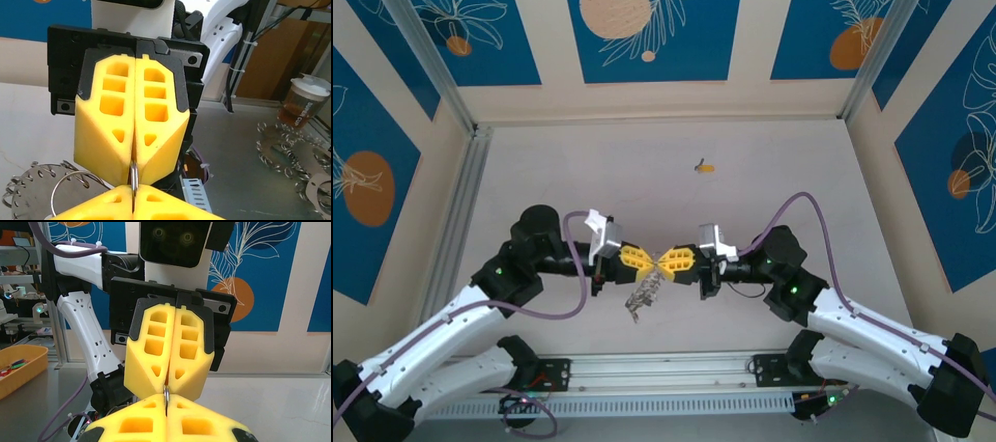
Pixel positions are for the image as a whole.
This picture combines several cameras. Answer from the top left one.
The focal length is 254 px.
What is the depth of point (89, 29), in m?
0.15
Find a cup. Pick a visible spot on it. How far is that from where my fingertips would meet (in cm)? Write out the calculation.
Where the fingertips would meet: at (134, 199), depth ≈ 9.4 cm
Cup: at (301, 102), depth ≈ 69.3 cm
Forward = object depth − fingertip depth = 69.3 − 9.4 = 59.9 cm
Right of the fingertips ≈ 47.2 cm
Down from the fingertips ≈ -4.2 cm
Total distance = √(forward² + right² + down²) = √(59.9² + 47.2² + (-4.2)²) = 76.4 cm
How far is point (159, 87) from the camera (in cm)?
11.8
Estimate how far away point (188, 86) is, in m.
0.17
